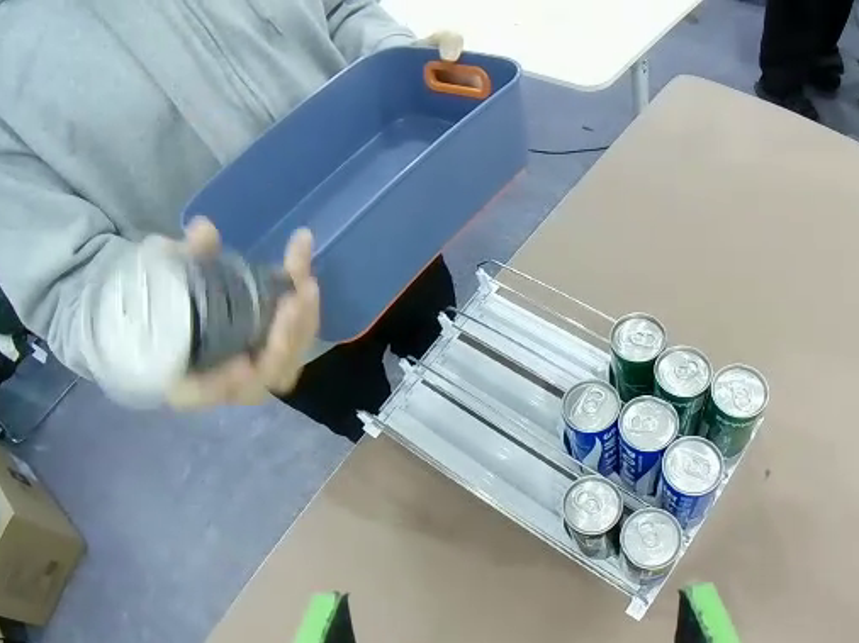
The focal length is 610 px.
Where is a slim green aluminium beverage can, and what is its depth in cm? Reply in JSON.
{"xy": [637, 341], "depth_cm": 54.5}
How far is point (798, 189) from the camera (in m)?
0.761
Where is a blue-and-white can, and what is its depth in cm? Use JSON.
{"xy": [693, 465], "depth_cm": 48.9}
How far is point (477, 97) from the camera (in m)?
0.537
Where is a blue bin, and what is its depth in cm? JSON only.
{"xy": [387, 121], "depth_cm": 58.5}
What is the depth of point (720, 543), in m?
0.595
